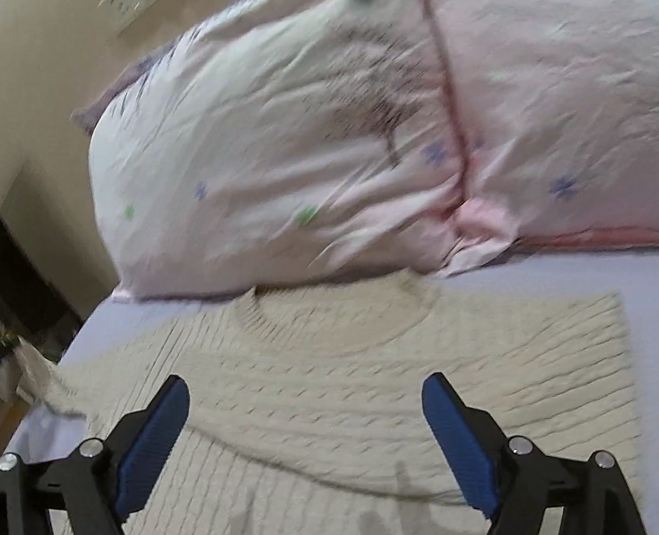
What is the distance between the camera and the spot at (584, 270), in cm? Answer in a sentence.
The estimated depth of the spot at (584, 270) from the camera is 24.1 cm.
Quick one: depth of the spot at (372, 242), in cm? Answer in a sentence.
The range from the camera to the spot at (372, 242) is 31.4 cm.
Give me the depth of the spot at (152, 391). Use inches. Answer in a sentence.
From where the picture was taken, the spot at (152, 391) is about 12.7 in away.
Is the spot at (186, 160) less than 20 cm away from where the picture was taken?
Nope
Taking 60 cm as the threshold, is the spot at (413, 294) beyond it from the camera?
Nope
